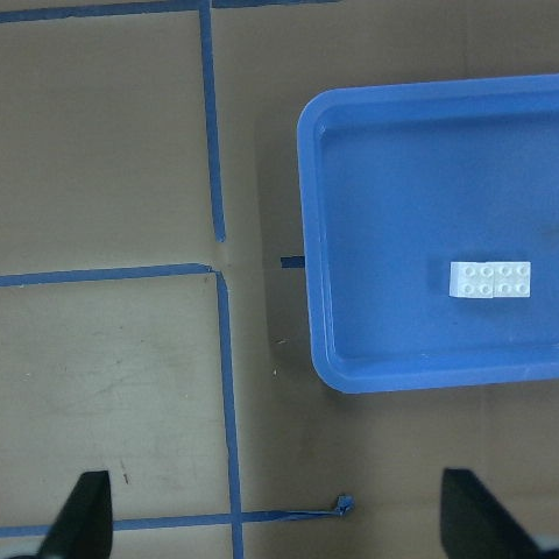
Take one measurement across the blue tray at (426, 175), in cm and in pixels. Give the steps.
Physical span ~ 26.3 cm
Edges: (450, 81), (470, 383)
Apparent span = sqrt((470 - 450)**2 + (383 - 81)**2) = 303 px
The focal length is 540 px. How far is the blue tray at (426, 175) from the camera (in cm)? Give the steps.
Depth = focal length * physical span / apparent span = 540 * 26.3 / 303 = 46.9 cm
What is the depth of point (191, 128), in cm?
49.8
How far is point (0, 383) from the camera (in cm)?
51.0
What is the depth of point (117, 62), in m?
0.496
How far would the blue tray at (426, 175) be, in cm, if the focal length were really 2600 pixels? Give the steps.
Depth = focal length * physical span / apparent span = 2600 * 26.3 / 303 = 225.7 cm
